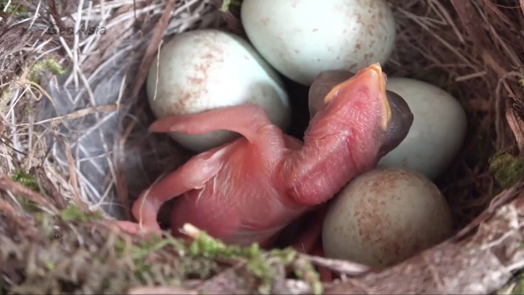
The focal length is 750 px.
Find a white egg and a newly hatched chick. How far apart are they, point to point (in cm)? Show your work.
White egg: pixel (213, 82), depth ≈ 9.6 cm
Newly hatched chick: pixel (276, 160), depth ≈ 9.5 cm
Offset in the image plane ≈ 1.3 cm
Depth offset = 9.6 - 9.5 = 0.1 cm
Distance = sqrt(offset in the image plane^2 + depth offset^2) = sqrt(1.3^2 + 0.1^2) = 1.3 cm
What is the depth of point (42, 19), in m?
0.098
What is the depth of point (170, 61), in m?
0.099
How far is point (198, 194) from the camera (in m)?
0.099
